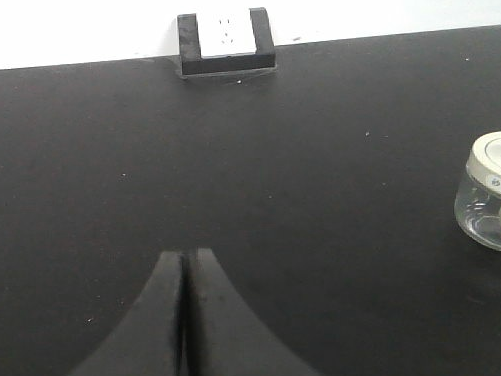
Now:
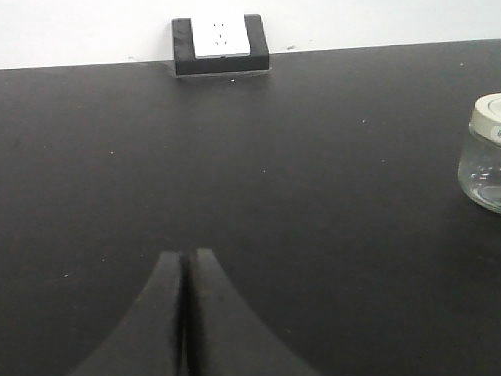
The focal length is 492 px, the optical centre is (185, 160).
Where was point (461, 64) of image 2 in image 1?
[467, 59]
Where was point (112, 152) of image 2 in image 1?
[124, 173]
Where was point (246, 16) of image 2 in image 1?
[251, 10]
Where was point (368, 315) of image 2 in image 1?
[363, 361]
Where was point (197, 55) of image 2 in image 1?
[203, 55]
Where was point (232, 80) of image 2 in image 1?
[238, 81]
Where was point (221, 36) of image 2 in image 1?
[227, 34]
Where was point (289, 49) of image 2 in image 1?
[295, 40]
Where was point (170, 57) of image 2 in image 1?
[176, 53]
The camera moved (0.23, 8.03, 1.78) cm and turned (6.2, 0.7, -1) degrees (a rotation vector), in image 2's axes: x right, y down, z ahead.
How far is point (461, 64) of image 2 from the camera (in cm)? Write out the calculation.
In image 1: (467, 59)
Lens distortion: small
With the camera's turn undone = (467, 59) rotated by (-6.2, -0.7, 1) degrees = (456, 119)
Parallax in y = 119 - 64 = 55 px
Pixels from centre = 119 - 160 = -41 px
Depth = (focal length · move down - pixels from centre · move ahead) / parallax = (492 · 8.03 - (-41) · 1.78) / 55 = (3950.76 - (-72.98)) / 55 = 4023.74 / 55 = 73.2 cm
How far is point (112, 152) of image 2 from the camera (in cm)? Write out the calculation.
In image 1: (124, 173)
Lens distortion: small
With the camera's turn undone = (124, 173) rotated by (-6.2, -0.7, 1) degrees = (117, 226)
Parallax in y = 226 - 152 = 74 px
Pixels from centre = 226 - 160 = 66 px
Depth = (focal length · move down - pixels from centre · move ahead) / parallax = (492 · 8.03 - 66 · 1.78) / 74 = (3950.76 - 117.48) / 74 = 3833.28 / 74 = 51.8 cm
